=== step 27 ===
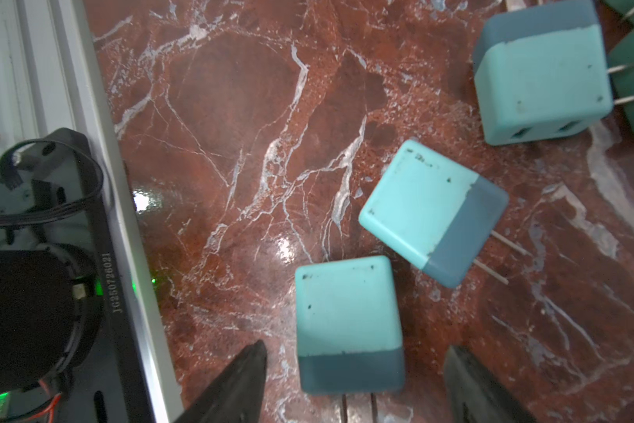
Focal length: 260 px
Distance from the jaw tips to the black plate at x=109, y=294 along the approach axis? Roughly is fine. roughly 4 cm
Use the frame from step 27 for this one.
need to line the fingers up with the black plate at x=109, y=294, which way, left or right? left
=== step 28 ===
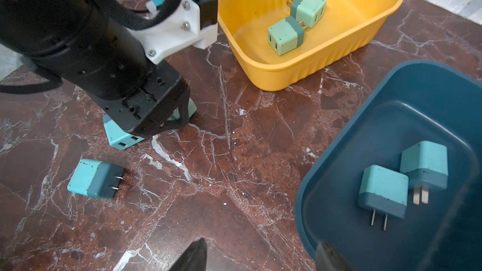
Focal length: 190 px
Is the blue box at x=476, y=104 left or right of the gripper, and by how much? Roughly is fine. 24 cm right
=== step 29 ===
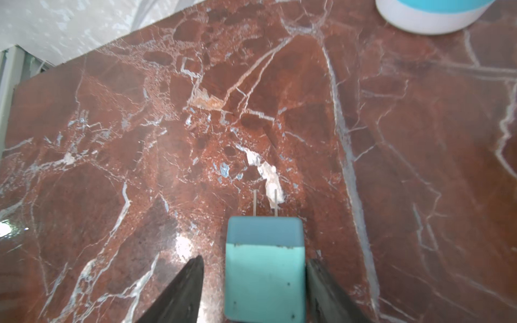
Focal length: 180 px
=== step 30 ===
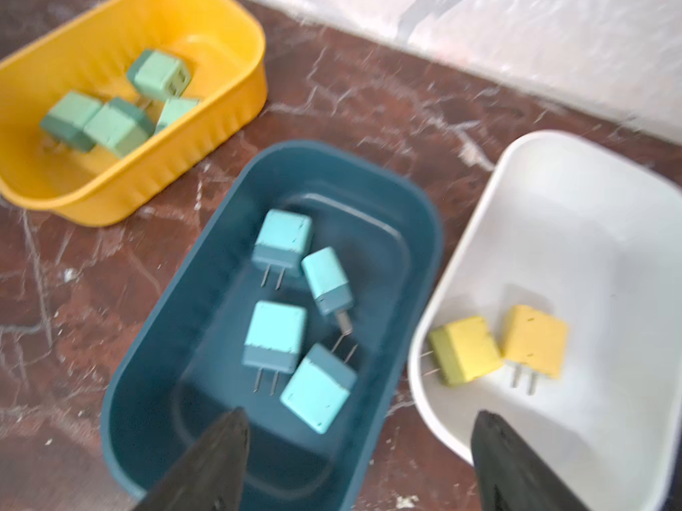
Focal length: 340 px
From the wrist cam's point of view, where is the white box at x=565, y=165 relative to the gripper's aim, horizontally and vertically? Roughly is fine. 18 cm right, 1 cm up
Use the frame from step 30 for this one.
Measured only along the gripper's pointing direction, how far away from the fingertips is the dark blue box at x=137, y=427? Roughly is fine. roughly 8 cm
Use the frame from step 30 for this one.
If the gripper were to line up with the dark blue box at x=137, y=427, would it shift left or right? left
